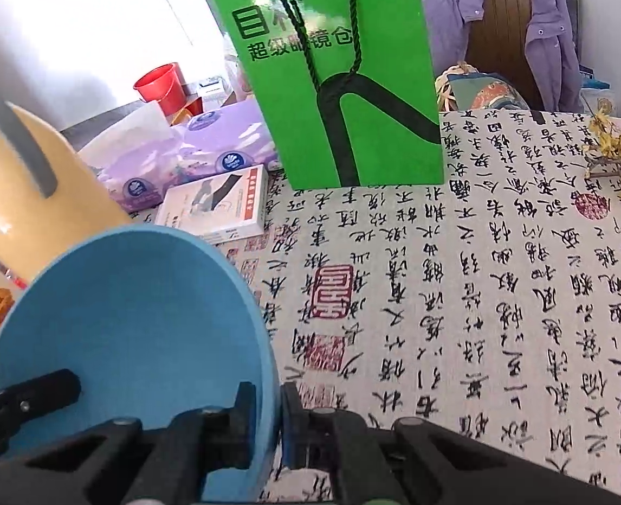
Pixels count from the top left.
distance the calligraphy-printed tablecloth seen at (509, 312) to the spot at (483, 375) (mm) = 59
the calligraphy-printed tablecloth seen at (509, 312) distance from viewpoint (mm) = 296
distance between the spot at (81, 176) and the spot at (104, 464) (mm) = 362
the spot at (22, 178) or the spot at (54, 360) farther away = spot at (22, 178)
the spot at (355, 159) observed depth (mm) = 408
